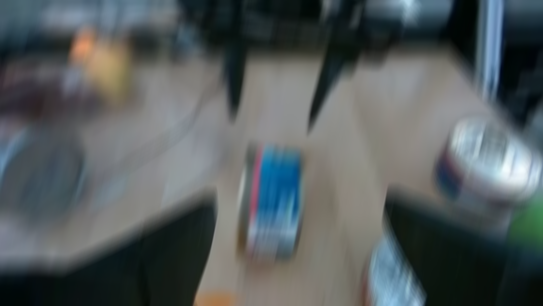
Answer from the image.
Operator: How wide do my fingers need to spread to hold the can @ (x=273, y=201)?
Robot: 4.1 cm.
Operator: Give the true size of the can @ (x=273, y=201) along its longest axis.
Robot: 7.4 cm.
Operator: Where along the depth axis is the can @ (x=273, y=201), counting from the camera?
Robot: 18.6 cm.
